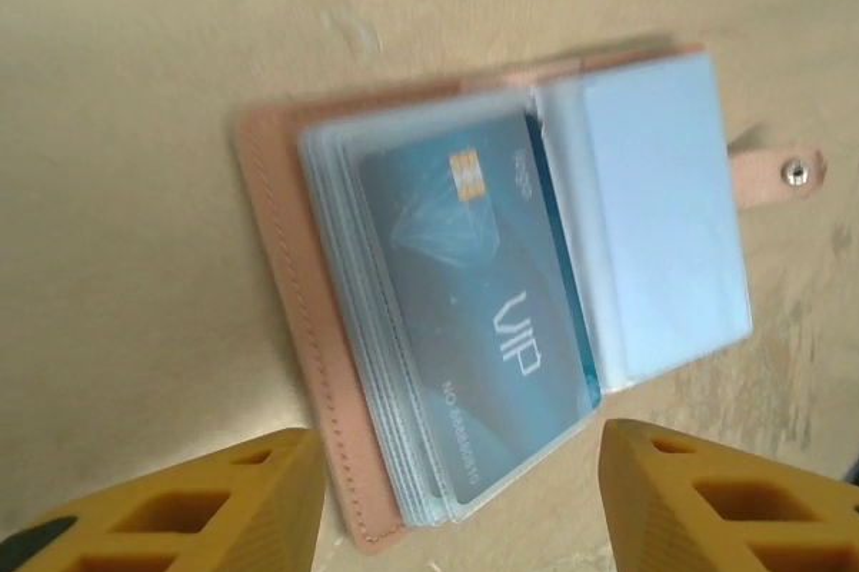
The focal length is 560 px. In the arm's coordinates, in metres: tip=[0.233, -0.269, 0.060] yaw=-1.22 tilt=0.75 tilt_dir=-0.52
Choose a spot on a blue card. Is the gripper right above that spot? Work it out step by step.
Blue card: at (462, 200)
Going straight down, the gripper lands at: (349, 392)
Error right in the picture ~ 0.025 m
Error up in the picture ~ 0.044 m
Picture right, in the arm's axes = (cos(yaw), sin(yaw)) = (cos(-1.22), sin(-1.22)) = (0.344, -0.939)
Picture up, in the arm's axes = (-sin(yaw), cos(yaw)) = (0.939, 0.344)
Move = error right * picture right + error up * picture up = 0.025 * (0.344, -0.939) + 0.044 * (0.939, 0.344) = (0.050, -0.008) m
New position = tip + move = (0.233, -0.269) + (0.050, -0.008) = (0.283, -0.277) m
Distance to move = sqrt(0.050**2 + (-0.008)**2) = 0.051 m
Lined up (within 0.02 m)? 0.051 >= 0.02, so no
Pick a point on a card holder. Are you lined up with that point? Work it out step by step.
Card holder: at (272, 129)
Going straight down, the gripper lands at: (349, 392)
Error right in the picture ~ -0.017 m
Error up in the picture ~ 0.058 m
Picture right, in the arm's axes = (cos(yaw), sin(yaw)) = (cos(-1.22), sin(-1.22)) = (0.344, -0.939)
Picture up, in the arm's axes = (-sin(yaw), cos(yaw)) = (0.939, 0.344)
Move = error right * picture right + error up * picture up = -0.017 * (0.344, -0.939) + 0.058 * (0.939, 0.344) = (0.049, 0.036) m
New position = tip + move = (0.233, -0.269) + (0.049, 0.036) = (0.282, -0.233) m
Distance to move = sqrt(0.049**2 + 0.036**2) = 0.061 m
Lined up (within 0.02 m)? 0.061 >= 0.02, so no
